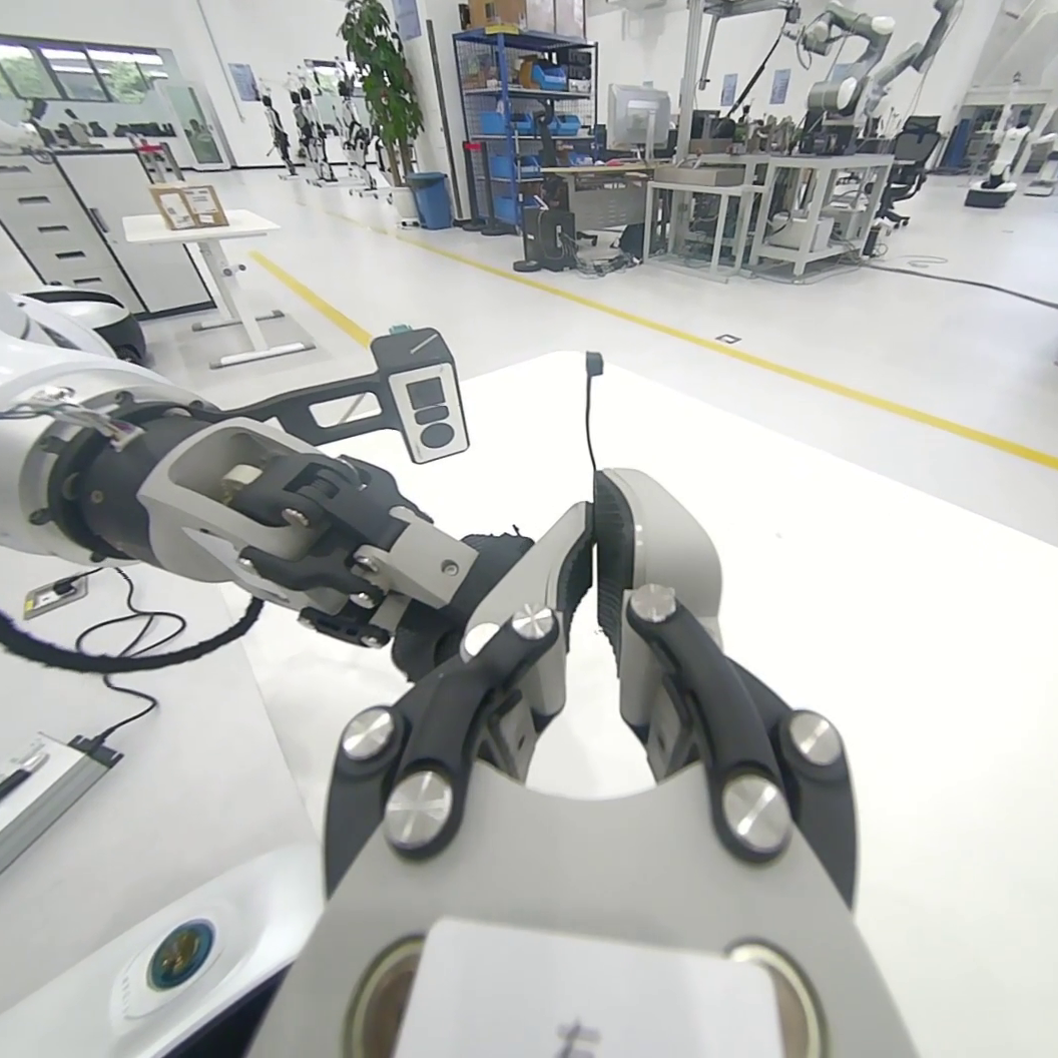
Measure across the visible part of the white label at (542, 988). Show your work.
Actual size ≈ 3.6 cm
Edges: (414, 988), (772, 988)
Size in the image = 772 − 414 = 358 px
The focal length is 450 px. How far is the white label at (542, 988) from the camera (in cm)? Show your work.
Depth = focal length × actual size ÷ size in the image = 450 × 3.6 ÷ 358 = 4.5 cm
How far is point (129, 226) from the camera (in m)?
2.12
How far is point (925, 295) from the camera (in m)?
3.22
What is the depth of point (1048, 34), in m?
4.37
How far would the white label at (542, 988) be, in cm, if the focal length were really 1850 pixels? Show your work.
Depth = focal length × actual size ÷ size in the image = 1850 × 3.6 ÷ 358 = 18.6 cm
